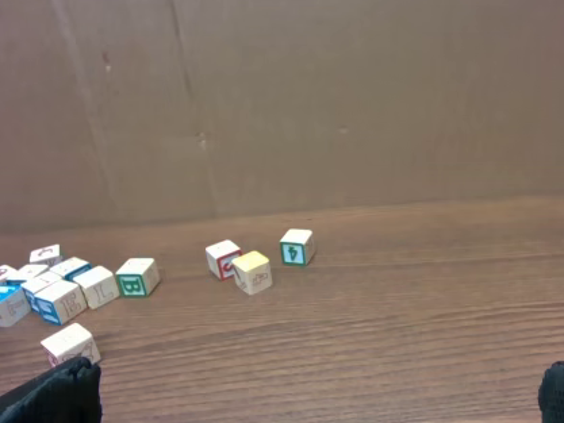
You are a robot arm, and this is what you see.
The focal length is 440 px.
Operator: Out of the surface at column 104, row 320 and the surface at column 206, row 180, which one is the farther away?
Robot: surface at column 206, row 180
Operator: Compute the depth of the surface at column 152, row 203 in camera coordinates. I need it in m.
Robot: 0.661
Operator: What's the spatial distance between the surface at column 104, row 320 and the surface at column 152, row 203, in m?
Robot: 0.240
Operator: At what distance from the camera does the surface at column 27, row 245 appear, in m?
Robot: 0.654
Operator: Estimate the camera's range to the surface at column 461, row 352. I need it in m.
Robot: 0.339
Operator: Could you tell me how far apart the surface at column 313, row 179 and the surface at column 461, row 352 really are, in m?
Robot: 0.339
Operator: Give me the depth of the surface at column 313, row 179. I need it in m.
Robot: 0.621
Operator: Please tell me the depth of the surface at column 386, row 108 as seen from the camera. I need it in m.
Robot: 0.568
